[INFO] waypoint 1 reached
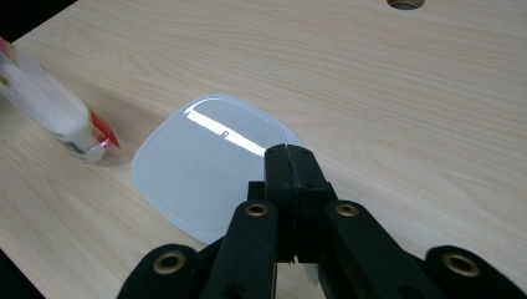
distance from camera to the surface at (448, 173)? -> 0.237 metres
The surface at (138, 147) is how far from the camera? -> 0.297 metres
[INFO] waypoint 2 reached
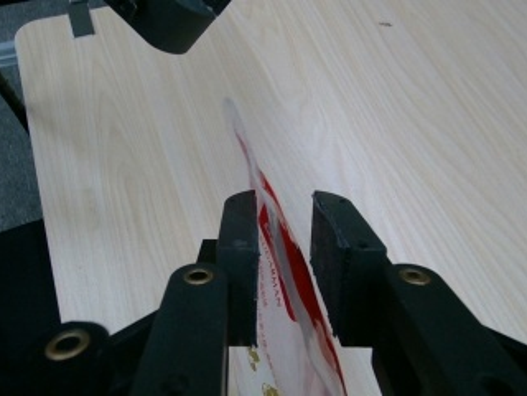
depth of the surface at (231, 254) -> 0.075 metres
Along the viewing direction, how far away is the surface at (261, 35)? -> 0.378 metres
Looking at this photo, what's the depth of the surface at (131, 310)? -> 0.260 metres
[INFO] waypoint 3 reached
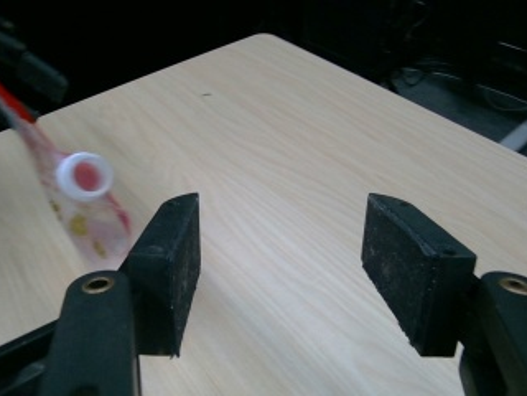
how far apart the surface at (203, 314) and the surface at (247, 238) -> 0.088 metres
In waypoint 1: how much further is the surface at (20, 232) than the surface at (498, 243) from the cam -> 0.056 metres
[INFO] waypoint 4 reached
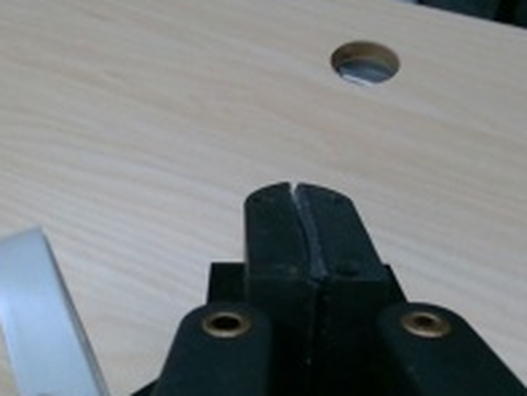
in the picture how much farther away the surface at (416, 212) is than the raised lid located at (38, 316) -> 0.239 metres
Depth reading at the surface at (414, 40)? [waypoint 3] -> 1.798 metres
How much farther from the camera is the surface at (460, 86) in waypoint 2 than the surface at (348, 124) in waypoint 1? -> 0.096 metres
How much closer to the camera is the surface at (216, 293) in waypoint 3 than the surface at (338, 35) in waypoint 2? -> 0.068 metres
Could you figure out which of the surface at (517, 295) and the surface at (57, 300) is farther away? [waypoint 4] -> the surface at (517, 295)
